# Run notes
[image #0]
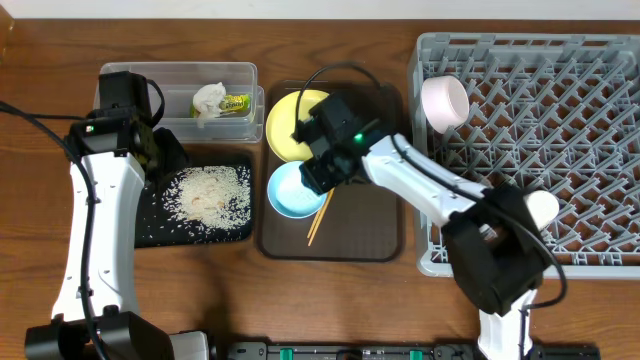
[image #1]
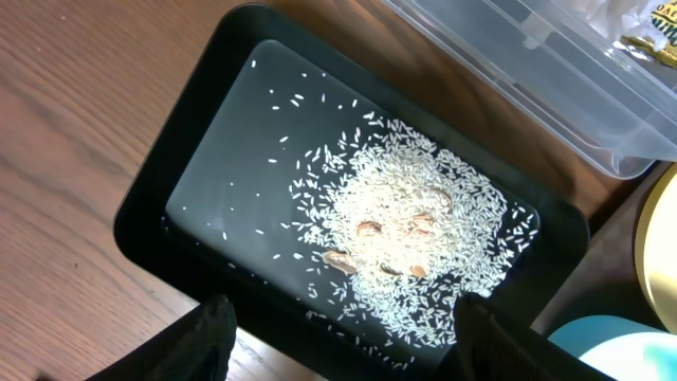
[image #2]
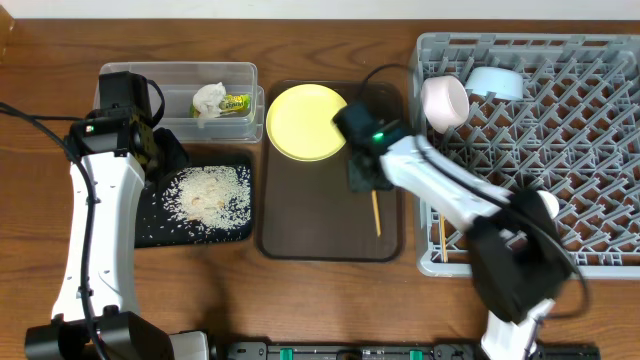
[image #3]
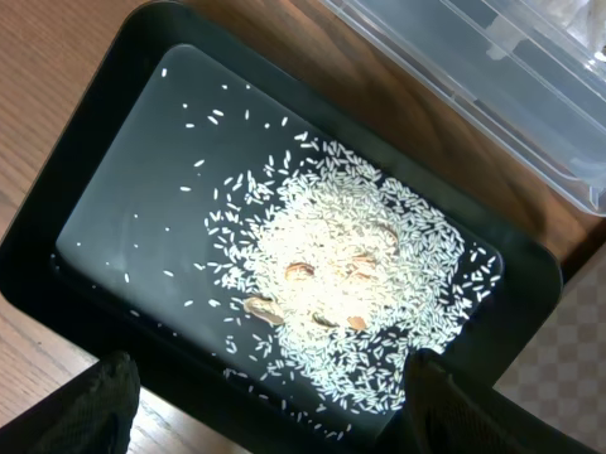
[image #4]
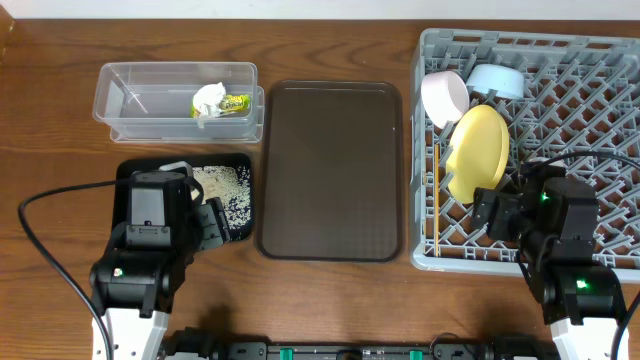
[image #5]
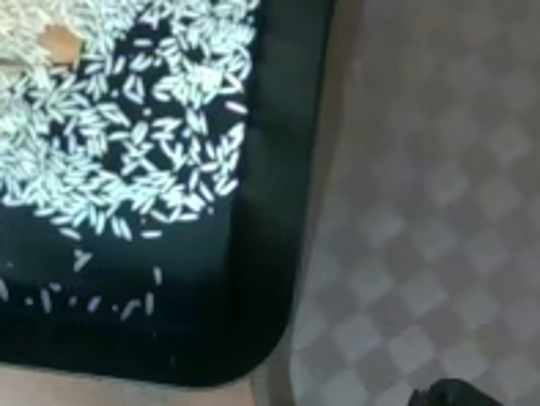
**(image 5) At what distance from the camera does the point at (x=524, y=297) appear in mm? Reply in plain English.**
The point at (x=524, y=297) sits about 302 mm away.

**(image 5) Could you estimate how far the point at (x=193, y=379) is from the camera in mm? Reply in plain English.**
Roughly 240 mm.

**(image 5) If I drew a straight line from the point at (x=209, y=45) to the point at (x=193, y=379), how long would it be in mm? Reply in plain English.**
Straight line: 101 mm.

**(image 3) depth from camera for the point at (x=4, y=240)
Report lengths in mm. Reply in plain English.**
Depth: 207 mm.

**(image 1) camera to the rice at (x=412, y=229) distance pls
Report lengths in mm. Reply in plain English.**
Somewhere near 245 mm.

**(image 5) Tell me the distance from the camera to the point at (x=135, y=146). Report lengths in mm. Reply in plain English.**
268 mm, roughly.

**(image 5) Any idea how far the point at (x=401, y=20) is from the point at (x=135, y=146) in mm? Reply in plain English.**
I'd say 95 mm.

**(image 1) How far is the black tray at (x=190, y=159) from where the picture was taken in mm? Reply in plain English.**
That's 255 mm.

